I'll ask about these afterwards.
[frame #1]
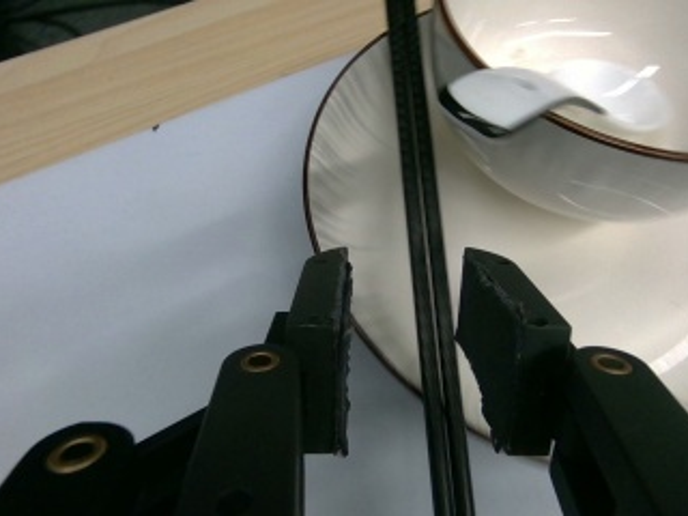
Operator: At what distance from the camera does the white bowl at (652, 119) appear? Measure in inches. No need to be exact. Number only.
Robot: 6
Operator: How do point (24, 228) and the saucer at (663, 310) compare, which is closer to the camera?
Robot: saucer at (663, 310)
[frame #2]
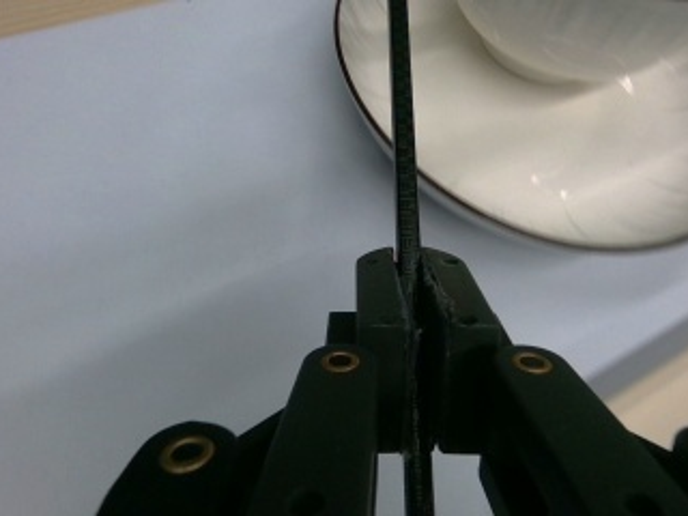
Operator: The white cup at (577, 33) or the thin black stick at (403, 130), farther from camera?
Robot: white cup
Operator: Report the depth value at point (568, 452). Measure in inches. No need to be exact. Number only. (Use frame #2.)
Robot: 2
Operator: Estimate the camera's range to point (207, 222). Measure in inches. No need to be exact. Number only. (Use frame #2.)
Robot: 7
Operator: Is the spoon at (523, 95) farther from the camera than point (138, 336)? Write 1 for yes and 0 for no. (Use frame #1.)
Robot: 0
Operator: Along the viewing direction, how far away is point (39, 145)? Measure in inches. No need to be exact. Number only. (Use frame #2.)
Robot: 7
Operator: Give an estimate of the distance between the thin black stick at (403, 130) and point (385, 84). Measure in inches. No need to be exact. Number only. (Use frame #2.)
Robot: 4
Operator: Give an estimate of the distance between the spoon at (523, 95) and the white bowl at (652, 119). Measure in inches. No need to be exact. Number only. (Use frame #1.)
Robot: 4
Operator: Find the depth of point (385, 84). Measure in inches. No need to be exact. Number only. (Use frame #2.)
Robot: 8
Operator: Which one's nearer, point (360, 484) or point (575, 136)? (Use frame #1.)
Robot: point (575, 136)
